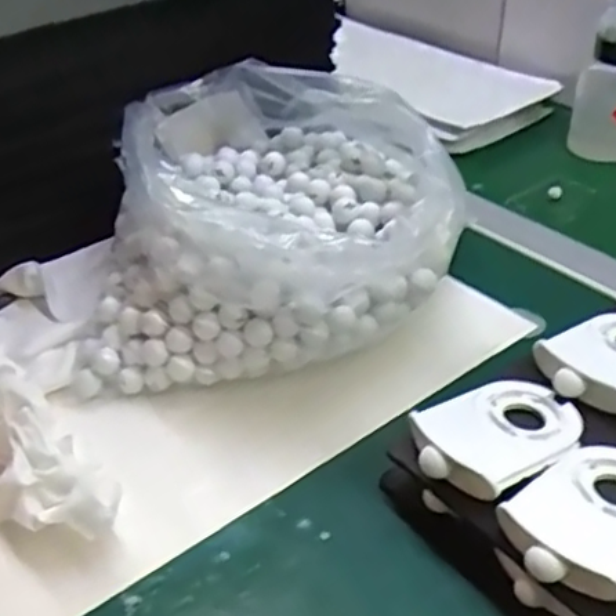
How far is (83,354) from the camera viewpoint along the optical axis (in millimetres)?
464

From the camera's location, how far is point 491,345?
1.641 feet

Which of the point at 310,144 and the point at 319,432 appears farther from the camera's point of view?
the point at 310,144

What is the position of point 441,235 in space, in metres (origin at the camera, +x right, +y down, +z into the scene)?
(0.072, -0.039, 0.432)

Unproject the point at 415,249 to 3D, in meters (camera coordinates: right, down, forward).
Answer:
(0.055, -0.030, 0.408)

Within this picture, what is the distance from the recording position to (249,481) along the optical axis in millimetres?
412

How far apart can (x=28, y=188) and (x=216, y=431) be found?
0.769 feet

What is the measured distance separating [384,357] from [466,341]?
5.5cm

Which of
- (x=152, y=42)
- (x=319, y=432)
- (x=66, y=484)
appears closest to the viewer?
(x=66, y=484)

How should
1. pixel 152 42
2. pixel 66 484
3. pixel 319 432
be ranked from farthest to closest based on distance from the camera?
pixel 152 42 > pixel 319 432 > pixel 66 484

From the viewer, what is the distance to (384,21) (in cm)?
103.8

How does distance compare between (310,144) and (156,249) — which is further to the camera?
(310,144)

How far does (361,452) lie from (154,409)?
121 millimetres

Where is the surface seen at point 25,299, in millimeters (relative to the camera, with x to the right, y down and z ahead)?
(-193, -6, 539)

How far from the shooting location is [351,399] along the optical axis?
458 mm

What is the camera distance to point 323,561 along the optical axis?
1.233 ft

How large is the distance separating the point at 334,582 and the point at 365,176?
0.856 ft

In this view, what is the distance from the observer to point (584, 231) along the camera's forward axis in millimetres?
770

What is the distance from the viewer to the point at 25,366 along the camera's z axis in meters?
0.477

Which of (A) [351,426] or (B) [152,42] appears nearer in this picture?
(A) [351,426]

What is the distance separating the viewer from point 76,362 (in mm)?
465

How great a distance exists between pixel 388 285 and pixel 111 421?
0.173 m

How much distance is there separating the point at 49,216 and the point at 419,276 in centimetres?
27.7
